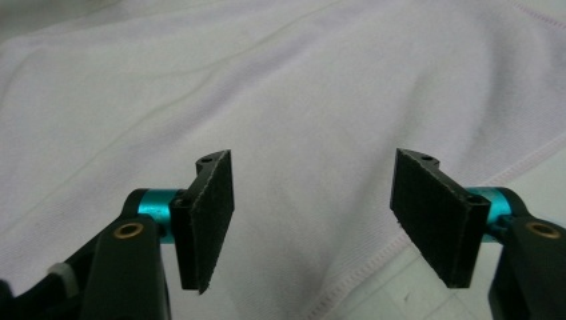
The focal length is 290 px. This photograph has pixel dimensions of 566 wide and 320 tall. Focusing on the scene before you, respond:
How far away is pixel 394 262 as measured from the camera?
13.6 centimetres

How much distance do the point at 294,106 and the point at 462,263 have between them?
13.6cm

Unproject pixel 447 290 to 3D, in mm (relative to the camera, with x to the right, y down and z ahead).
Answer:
(74, 58, 128)

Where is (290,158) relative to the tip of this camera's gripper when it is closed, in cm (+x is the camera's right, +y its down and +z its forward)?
(-0.4, -1.0, 5.9)

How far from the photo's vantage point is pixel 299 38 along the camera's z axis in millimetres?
218

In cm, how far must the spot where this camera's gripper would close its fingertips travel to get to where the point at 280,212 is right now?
4.8

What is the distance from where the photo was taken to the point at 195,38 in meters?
0.245

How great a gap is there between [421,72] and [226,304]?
182mm

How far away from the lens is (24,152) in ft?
0.654

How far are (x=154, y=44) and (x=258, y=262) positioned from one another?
20.8 centimetres

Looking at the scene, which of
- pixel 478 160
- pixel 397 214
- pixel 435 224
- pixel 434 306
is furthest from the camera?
pixel 478 160

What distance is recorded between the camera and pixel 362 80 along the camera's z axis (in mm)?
192

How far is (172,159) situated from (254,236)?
0.073m

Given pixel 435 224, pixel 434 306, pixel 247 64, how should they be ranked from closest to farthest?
pixel 435 224 → pixel 434 306 → pixel 247 64

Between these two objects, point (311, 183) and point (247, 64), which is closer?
point (311, 183)

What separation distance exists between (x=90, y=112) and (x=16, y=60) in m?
0.125

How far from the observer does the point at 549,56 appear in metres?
0.196

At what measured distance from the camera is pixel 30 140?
8.06 inches

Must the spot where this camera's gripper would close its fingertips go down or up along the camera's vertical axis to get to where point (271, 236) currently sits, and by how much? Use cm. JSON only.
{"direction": "down", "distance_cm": 3.1}

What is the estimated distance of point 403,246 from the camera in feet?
0.457

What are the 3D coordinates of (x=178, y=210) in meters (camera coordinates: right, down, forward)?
(-0.025, 0.012, 0.069)

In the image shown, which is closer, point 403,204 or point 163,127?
point 403,204

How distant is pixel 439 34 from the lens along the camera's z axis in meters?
0.211

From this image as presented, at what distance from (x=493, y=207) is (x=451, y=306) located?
2.96 inches

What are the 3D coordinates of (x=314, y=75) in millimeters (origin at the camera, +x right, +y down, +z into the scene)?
(22, -58, 197)

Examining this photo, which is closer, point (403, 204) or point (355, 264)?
point (403, 204)

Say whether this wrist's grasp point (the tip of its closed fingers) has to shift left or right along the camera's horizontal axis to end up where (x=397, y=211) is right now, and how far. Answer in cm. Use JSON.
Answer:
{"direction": "right", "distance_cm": 3.0}
